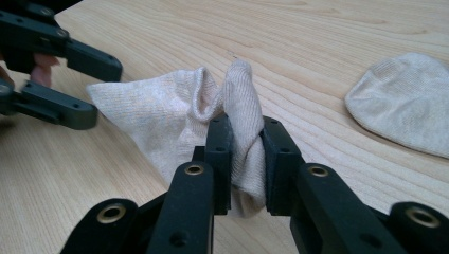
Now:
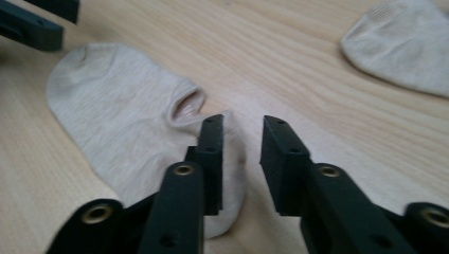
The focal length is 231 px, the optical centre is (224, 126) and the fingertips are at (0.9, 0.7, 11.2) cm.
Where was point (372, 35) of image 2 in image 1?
[376, 92]
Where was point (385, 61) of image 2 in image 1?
[391, 121]
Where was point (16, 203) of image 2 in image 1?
out of view
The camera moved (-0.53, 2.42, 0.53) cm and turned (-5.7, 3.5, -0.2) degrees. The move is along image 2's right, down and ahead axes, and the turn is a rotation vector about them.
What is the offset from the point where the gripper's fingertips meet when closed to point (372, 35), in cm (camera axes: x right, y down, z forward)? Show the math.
Same point in image 1: (376, 92)
Lens distortion: small
Without the rotation = (376, 92) rotated by (5.7, -3.5, 0.2) degrees = (359, 70)
Shift in y = 70 - 35 = 35 px
Pixels from centre = 70 - 126 = -56 px
Depth = (focal length · move down - pixels from centre · move ahead) / shift = (231 · 2.42 - (-56) · 0.53) / 35 = (559.02 - (-29.68)) / 35 = 588.7 / 35 = 16.8 cm
Right of the camera ≈ 10.9 cm
Down from the camera ≈ -6.7 cm
Offset = (right, down, depth) - fingertips = (10.9, -6.7, 16.8) - (0.9, 0.7, 11.2) = (10.0, -7.4, 5.6) cm
If I closed now, would that point be between the fingertips? no
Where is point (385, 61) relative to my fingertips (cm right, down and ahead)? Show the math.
Same point in image 1: (391, 121)
Lens distortion: small
Without the rotation = (391, 121) rotated by (5.7, -3.5, 0.2) degrees = (371, 99)
Shift in y = 99 - 61 = 38 px
Pixels from centre = 99 - 126 = -27 px
Depth = (focal length · move down - pixels from centre · move ahead) / shift = (231 · 2.42 - (-27) · 0.53) / 38 = (559.02 - (-14.31)) / 38 = 573.33 / 38 = 15.1 cm
Right of the camera ≈ 10.7 cm
Down from the camera ≈ -4.3 cm
Offset = (right, down, depth) - fingertips = (10.7, -4.3, 15.1) - (0.9, 0.7, 11.2) = (9.8, -5.0, 3.9) cm
If I closed now, would that point be between the fingertips? no
